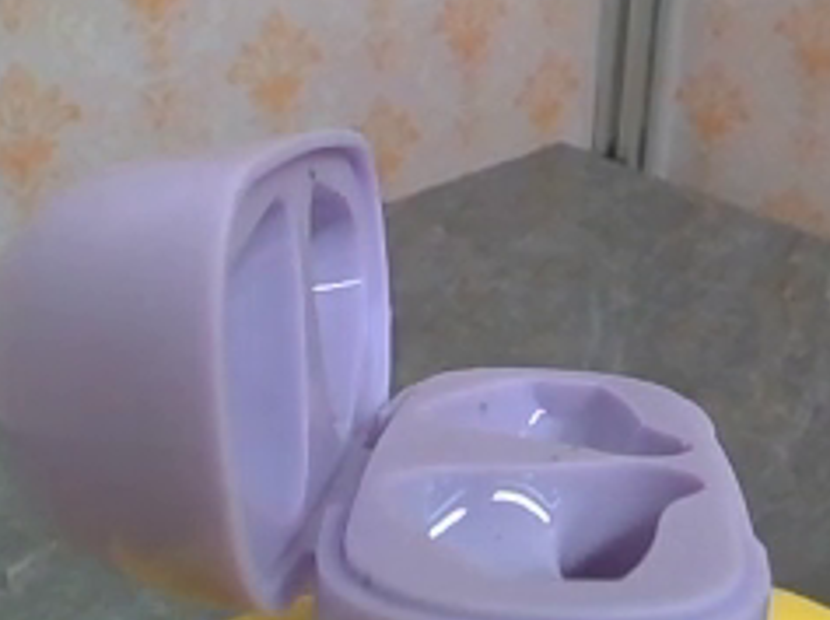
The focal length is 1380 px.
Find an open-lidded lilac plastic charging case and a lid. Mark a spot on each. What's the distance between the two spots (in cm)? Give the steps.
Open-lidded lilac plastic charging case: at (523, 548), depth ~ 6.7 cm
Lid: at (183, 352), depth ~ 6.1 cm
Offset in the image plane ~ 1.8 cm
Depth offset = 6.7 - 6.1 = 0.6 cm
Distance = sqrt(offset in the image plane**2 + depth offset**2) = sqrt(1.8**2 + 0.6**2) = 1.9 cm
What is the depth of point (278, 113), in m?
0.717
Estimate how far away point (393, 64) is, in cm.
76.9
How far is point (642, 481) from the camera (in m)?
0.072
